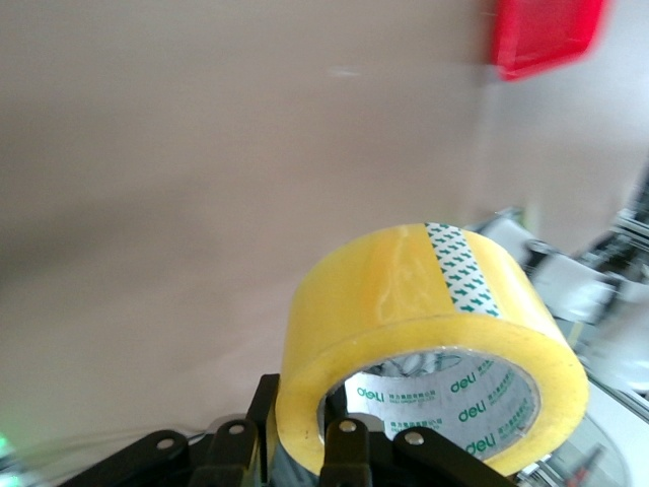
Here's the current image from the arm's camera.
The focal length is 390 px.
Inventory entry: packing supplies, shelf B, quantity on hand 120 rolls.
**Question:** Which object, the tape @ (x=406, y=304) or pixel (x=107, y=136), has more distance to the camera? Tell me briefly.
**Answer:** Pixel (x=107, y=136) lies farther out.

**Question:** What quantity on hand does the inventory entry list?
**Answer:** 120 rolls

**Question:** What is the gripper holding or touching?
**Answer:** A roll of yellow tape

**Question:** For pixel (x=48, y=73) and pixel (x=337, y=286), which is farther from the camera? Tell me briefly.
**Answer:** Pixel (x=48, y=73) is the more distant one.

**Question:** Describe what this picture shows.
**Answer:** A black gripper holds a roll of yellow packing tape above a pale surface, with a red object in the top right corner and blurry white and black equipment on the right.

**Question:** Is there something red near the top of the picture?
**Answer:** Yes, there is a red object in the top right corner.

